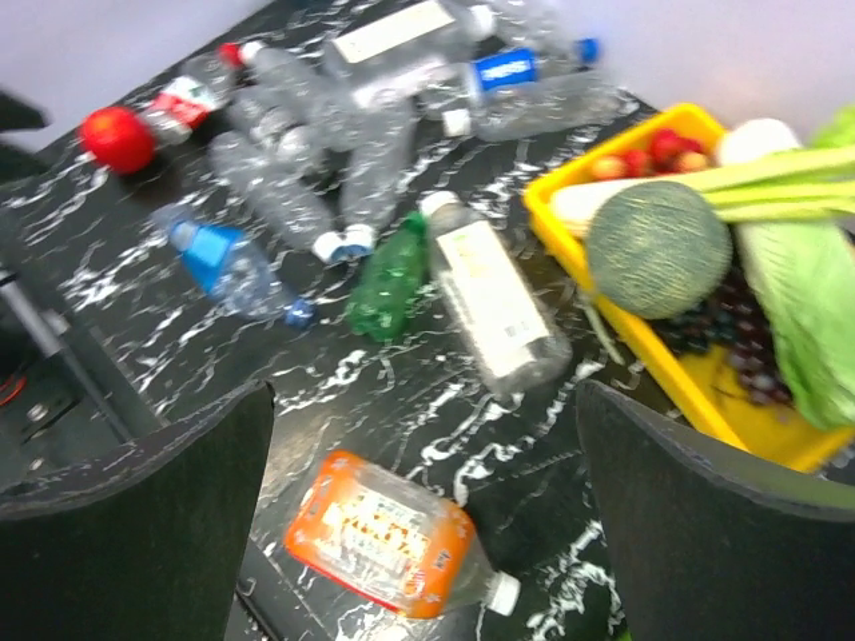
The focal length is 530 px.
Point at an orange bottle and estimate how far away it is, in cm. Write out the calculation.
Location: (389, 536)
Endpoints: (303, 498), (495, 592)
Span in the image = √((495 − 303)² + (592 − 498)²) = 214 px
Actual span ≈ 17.7 cm
Distance = focal length × actual span ÷ span in the image = 530 × 17.7 ÷ 214 = 43.8 cm
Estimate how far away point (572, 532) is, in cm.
49.1
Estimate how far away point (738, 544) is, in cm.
7.1
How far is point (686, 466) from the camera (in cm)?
8.5
